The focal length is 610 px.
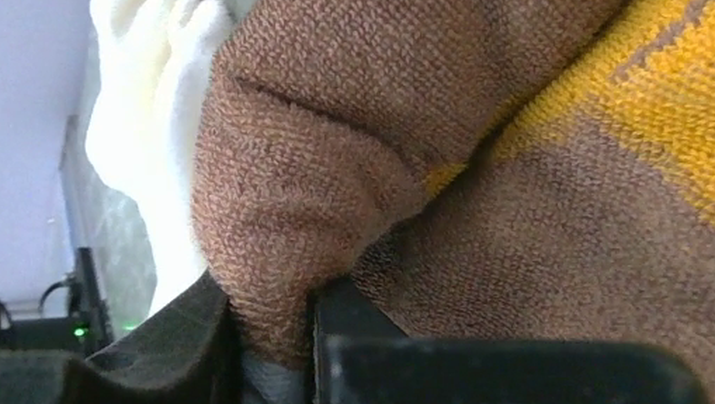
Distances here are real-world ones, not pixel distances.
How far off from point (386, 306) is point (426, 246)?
0.052ft

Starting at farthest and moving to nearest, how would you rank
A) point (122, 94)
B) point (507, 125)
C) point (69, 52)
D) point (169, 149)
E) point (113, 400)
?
point (69, 52) → point (122, 94) → point (169, 149) → point (507, 125) → point (113, 400)

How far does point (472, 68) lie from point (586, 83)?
22mm

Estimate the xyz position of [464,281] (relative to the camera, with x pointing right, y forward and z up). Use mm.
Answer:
(22, 132, -17)

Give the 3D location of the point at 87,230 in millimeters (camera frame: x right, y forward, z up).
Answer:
(-258, 566, -28)

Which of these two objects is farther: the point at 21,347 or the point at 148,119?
the point at 21,347

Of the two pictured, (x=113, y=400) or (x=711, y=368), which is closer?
(x=113, y=400)

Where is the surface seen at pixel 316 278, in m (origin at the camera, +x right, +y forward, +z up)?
(-0.007, 0.103, -0.013)

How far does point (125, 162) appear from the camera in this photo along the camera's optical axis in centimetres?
34.8

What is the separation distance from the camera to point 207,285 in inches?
4.03

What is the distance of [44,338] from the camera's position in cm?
46.1

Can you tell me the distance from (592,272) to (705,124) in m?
0.033

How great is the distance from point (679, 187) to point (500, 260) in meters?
0.037

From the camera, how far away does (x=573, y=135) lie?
0.385ft

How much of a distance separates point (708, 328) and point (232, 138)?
85 millimetres

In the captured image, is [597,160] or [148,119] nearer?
[597,160]

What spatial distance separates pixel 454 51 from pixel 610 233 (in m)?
0.044

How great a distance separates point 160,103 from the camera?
0.296m

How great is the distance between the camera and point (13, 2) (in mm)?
557

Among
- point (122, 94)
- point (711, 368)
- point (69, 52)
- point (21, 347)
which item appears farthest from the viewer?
point (69, 52)

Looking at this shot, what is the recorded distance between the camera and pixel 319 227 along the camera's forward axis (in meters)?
0.106

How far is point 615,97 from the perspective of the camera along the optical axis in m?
0.110

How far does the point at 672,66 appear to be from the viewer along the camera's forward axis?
0.103m
